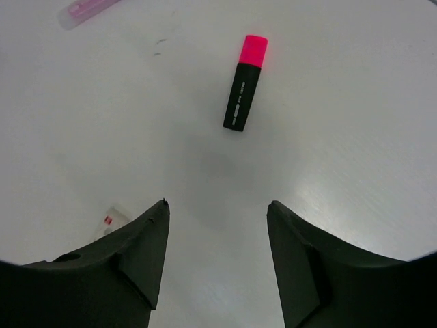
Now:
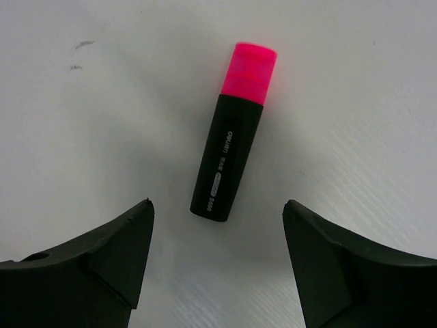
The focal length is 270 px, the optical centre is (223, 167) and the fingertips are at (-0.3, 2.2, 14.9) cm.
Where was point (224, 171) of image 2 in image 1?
[241, 103]
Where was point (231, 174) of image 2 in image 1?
[244, 105]
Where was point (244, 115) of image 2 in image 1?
[250, 73]
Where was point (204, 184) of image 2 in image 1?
[230, 111]
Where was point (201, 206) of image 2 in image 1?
[229, 122]
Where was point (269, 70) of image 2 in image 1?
[264, 48]
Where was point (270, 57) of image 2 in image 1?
[264, 42]
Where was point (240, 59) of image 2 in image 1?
[248, 44]
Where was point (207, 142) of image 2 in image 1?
[231, 89]
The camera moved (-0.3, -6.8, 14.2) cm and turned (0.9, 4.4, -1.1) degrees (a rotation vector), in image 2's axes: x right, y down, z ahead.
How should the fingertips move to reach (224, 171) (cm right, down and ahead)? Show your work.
In image 1: (241, 103)
Lens distortion: small
Without the rotation = (241, 103) rotated by (-0.9, -4.4, 1.1) degrees = (221, 108)
Shift in y = 108 - 171 = -63 px
Pixels from centre = 108 - 167 = -59 px
Depth = (focal length * move down - pixels from centre * move ahead) / shift = (270 * (-6.8) - (-59) * 14.2) / (-63) = (-1836 - (-837.8)) / (-63) = -998.2 / (-63) = 15.8 cm
Right of the camera = (x - centre x) * depth / focal length = (224 - 223) * 15.8 / 270 = 0.1 cm
Down from the camera = (y - centre y) * depth / focal length = (171 - 167) * 15.8 / 270 = 0.2 cm
Offset = (right, down, depth) - fingertips = (0.1, 0.2, 15.8) - (-0.3, 2.2, 14.9) = (0.4, -2.0, 0.9) cm
Between the fingers? no
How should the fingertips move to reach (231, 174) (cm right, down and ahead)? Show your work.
In image 1: (244, 105)
Lens distortion: small
Without the rotation = (244, 105) rotated by (-0.9, -4.4, 1.1) degrees = (224, 110)
Shift in y = 110 - 174 = -64 px
Pixels from centre = 110 - 167 = -57 px
Depth = (focal length * move down - pixels from centre * move ahead) / shift = (270 * (-6.8) - (-57) * 14.2) / (-64) = (-1836 - (-809.4)) / (-64) = -1026.6 / (-64) = 16.0 cm
Right of the camera = (x - centre x) * depth / focal length = (231 - 223) * 16.0 / 270 = 0.5 cm
Down from the camera = (y - centre y) * depth / focal length = (174 - 167) * 16.0 / 270 = 0.4 cm
Offset = (right, down, depth) - fingertips = (0.5, 0.4, 16.0) - (-0.3, 2.2, 14.9) = (0.8, -1.8, 1.1) cm
Between the fingers? no
